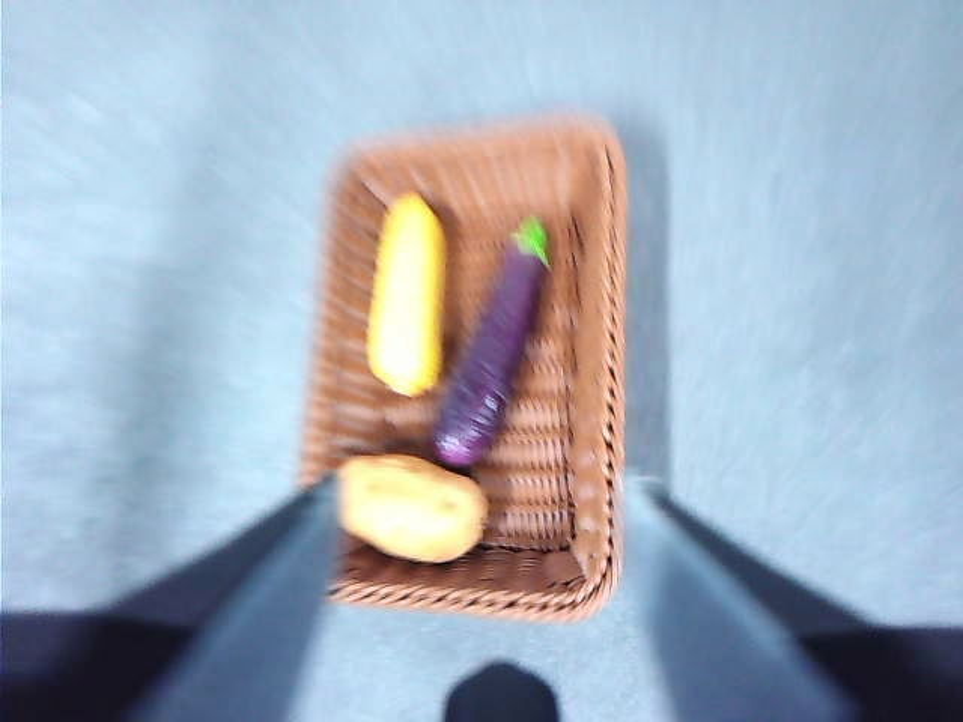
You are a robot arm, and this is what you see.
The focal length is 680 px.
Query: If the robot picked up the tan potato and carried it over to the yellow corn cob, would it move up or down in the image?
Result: up
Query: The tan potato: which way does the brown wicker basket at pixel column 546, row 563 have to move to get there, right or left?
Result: left
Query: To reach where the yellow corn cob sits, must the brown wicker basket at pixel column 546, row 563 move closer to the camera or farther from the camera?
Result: farther
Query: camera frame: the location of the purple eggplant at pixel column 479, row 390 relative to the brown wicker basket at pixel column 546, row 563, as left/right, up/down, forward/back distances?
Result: 1.6 cm to the left, 0.9 cm up, 31.5 cm forward
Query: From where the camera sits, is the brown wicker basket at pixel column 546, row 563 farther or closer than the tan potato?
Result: closer
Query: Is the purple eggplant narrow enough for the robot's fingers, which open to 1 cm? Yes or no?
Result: no
